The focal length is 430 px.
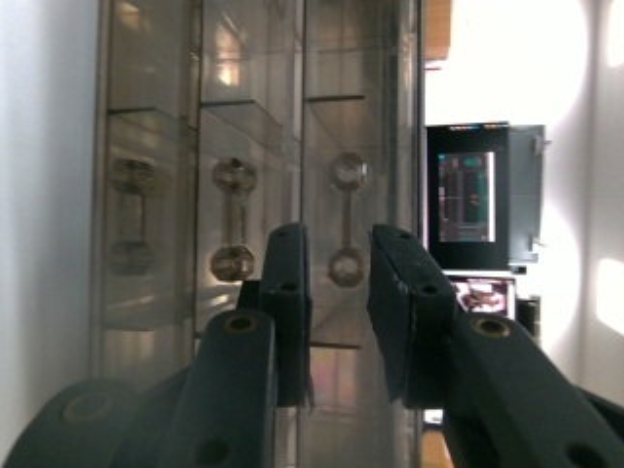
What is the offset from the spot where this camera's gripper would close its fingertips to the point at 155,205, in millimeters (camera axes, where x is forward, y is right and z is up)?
(5, -50, 14)

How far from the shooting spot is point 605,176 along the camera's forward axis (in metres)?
3.270

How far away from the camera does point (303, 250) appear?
0.093 meters

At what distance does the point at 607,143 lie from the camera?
3.238 m

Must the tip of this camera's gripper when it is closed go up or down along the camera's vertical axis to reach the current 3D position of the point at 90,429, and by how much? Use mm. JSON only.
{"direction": "down", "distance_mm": 18}

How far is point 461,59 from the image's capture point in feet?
11.122

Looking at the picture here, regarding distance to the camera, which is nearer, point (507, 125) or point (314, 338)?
point (314, 338)

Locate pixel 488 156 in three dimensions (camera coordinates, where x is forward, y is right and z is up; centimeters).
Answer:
(168.5, 69.5, 30.4)

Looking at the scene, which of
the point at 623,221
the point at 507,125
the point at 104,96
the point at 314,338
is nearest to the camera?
the point at 314,338

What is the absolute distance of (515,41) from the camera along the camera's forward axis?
129.70 inches

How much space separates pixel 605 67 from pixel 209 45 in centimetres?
400.2

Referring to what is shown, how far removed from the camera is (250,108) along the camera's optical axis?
110mm

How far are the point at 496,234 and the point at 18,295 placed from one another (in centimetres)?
183.9

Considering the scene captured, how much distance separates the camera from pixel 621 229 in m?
3.123

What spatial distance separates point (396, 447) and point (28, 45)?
144 millimetres

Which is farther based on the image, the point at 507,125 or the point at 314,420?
the point at 507,125

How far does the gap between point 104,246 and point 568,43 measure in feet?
13.010

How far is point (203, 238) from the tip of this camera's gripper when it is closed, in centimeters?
3.6

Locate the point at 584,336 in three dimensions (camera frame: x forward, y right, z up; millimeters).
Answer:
(3610, 2292, -864)

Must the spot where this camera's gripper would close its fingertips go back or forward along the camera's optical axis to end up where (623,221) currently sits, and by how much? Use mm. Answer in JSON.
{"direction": "forward", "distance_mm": 2991}

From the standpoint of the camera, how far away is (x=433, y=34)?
3.232 meters

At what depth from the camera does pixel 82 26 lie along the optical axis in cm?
13.4

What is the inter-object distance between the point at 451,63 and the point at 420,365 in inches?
148.58

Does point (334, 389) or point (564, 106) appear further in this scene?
point (564, 106)

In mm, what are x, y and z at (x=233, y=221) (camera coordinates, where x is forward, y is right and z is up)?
(112, -21, 3)

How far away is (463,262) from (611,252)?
2.165 m

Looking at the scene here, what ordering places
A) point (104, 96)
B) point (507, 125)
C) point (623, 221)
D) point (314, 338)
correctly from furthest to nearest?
point (623, 221)
point (507, 125)
point (104, 96)
point (314, 338)
